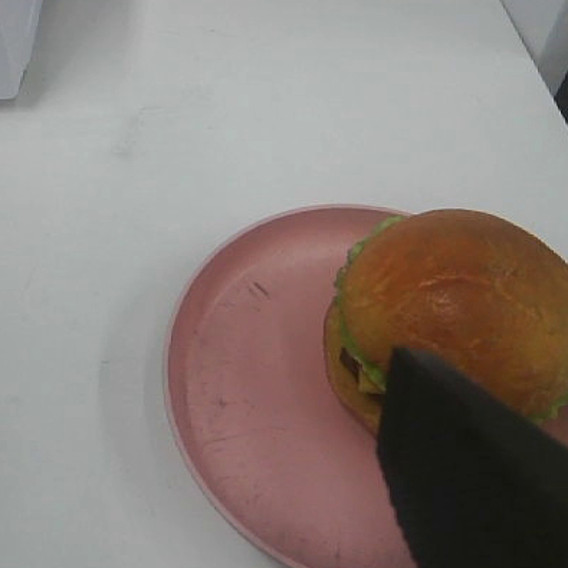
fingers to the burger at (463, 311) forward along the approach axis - 0.161 m.
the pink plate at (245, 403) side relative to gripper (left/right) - Right.
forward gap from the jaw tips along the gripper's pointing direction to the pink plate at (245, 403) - 0.212 m.
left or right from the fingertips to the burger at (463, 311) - Right.
